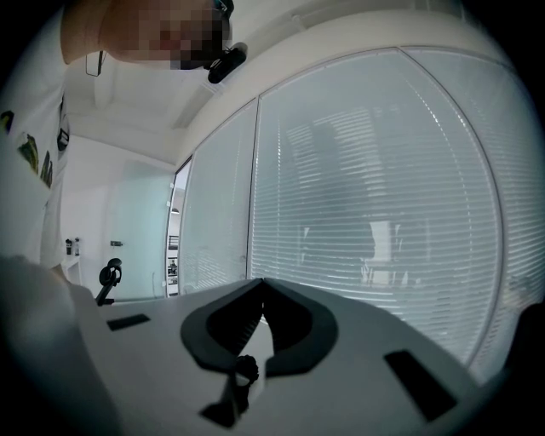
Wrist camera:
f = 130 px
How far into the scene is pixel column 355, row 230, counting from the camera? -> about 15.2 in
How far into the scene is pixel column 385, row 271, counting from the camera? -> about 12.3 in
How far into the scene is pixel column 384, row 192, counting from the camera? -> about 13.4 in
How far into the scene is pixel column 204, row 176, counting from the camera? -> about 41.3 in
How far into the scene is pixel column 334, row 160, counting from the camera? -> about 17.7 in
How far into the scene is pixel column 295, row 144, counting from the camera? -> about 22.1 in
